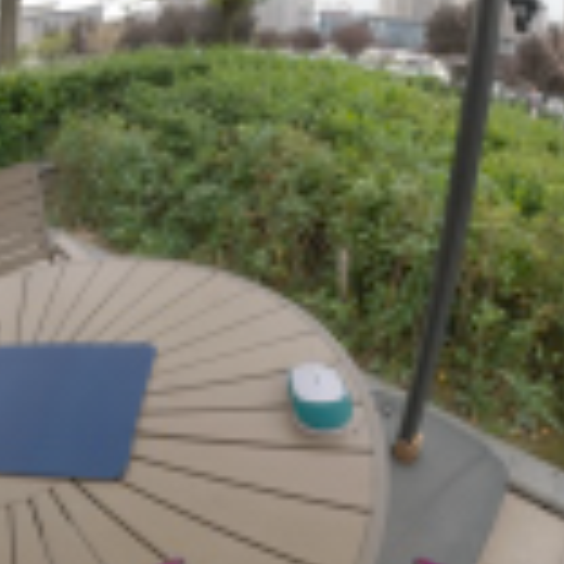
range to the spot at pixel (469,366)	1458mm
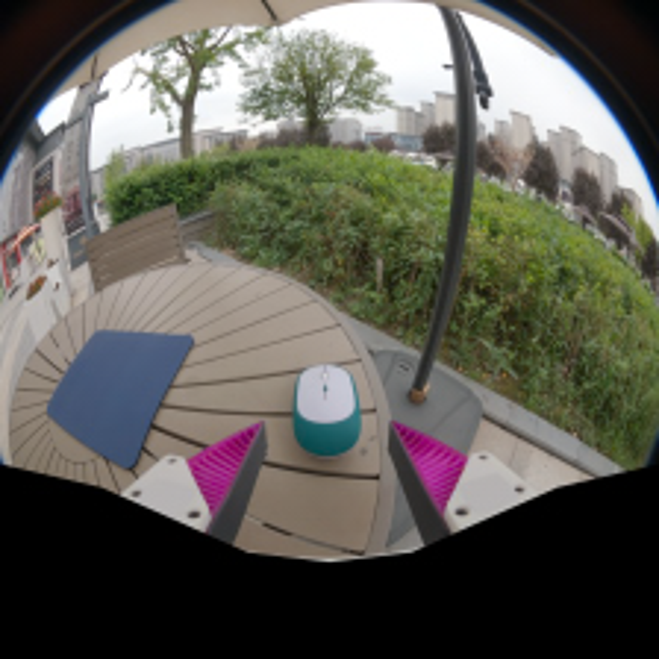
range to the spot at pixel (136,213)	2233mm
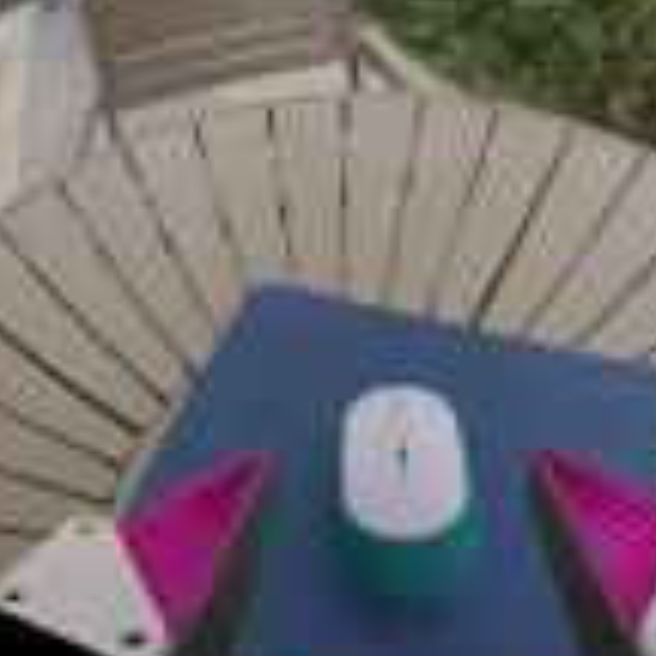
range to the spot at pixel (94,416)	282mm
